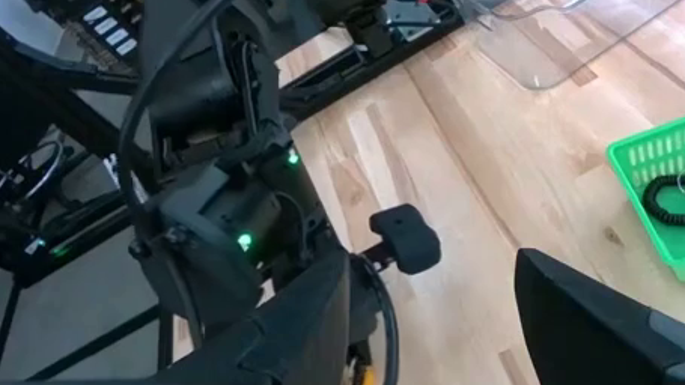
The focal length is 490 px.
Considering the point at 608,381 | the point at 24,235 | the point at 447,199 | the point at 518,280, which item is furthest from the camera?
the point at 24,235

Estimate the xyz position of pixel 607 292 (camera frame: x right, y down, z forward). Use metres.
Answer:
(0.045, 0.017, 0.078)

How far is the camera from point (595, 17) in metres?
0.53

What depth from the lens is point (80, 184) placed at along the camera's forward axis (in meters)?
2.87

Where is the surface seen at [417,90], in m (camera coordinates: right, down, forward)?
(0.095, -0.127, 0.609)

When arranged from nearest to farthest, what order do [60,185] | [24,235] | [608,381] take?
[608,381]
[24,235]
[60,185]

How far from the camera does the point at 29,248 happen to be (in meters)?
0.76

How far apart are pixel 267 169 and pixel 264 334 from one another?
250 millimetres

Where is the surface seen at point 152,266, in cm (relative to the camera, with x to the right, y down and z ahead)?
(-10.0, 4.0, 27.2)

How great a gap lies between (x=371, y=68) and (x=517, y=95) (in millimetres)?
214

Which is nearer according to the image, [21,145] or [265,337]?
[265,337]

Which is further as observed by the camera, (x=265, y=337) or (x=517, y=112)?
(x=517, y=112)

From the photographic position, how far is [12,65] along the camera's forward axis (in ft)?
1.84

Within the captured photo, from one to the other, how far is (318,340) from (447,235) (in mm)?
398

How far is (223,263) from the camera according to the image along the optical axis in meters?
0.26

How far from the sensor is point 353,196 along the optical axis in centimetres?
55.5

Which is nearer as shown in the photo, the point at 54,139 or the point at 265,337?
the point at 265,337

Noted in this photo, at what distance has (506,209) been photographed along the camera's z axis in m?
0.45

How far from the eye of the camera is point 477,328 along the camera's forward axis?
0.39 meters

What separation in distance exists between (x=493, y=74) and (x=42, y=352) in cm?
231.7

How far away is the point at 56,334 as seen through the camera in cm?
221.7

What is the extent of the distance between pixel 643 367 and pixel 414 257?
30.7cm

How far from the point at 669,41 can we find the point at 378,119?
32.8cm
